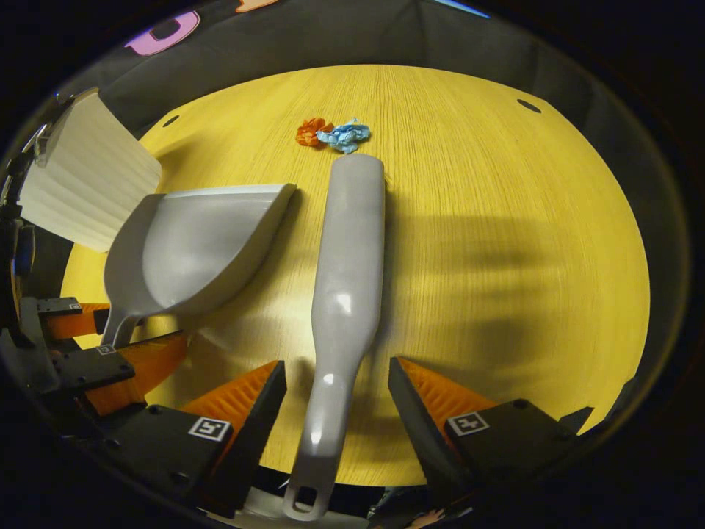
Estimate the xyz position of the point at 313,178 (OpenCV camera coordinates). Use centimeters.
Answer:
(-3.5, -9.3, 21.3)

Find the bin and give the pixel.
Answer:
[87,184]

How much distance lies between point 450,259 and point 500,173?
0.412 ft

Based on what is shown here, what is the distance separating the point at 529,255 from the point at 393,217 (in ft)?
0.39

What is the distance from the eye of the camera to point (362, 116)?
0.24 m

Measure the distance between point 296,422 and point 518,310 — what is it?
0.640 ft

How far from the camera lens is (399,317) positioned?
0.528 feet

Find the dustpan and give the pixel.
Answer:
(194,245)

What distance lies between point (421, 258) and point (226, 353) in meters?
0.18

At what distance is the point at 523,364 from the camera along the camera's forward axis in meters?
0.13

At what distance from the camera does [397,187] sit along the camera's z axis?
196 mm

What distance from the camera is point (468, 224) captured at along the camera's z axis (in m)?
0.18

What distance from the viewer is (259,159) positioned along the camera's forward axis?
0.24 meters

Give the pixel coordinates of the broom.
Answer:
[348,257]

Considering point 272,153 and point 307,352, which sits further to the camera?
point 272,153

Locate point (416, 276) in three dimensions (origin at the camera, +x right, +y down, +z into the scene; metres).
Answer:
(0.046, 0.009, 0.169)

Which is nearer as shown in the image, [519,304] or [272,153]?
[519,304]

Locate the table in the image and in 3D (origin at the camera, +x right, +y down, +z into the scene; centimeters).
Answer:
(510, 257), at (12.5, -1.0, 16.1)

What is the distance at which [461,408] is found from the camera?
0.271 ft

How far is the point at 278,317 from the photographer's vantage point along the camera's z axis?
0.572 ft

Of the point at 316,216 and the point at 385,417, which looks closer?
the point at 385,417
